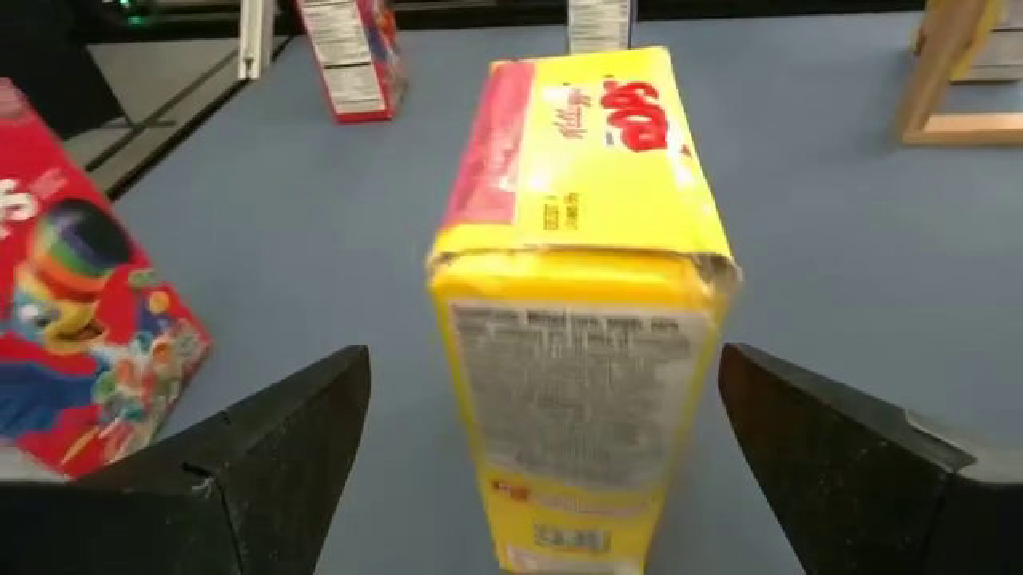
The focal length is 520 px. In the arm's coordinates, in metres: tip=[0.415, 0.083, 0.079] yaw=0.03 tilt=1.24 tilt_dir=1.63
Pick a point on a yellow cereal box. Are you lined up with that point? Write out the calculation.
Yellow cereal box: at (579, 304)
Going straight down, the gripper lands at: (559, 372)
Gap right in the image ≈ 0.002 m
Gap up in the image ≈ -0.019 m, after correcting for the viewing angle (in raw pixels, the point is above the landing spot)
Image right, in the arm's axes = (cos(yaw), sin(yaw)) = (cos(0.03), sin(0.03)) = (1.000, 0.030)
Image up, in the arm's axes = (-sin(yaw), cos(yaw)) = (-0.030, 1.000)
Move = gap right × image right + gap up × image up = 0.002 × (1.000, 0.030) + (-0.019) × (-0.030, 1.000) = (0.003, -0.019) m
Goal = tip + move = (0.415, 0.083) + (0.003, -0.019) = (0.418, 0.064) m
Distance to move = √(0.003² + (-0.019)²) = 0.019 m
Lined up (within 0.02 m)? 0.019 < 0.02, so yes
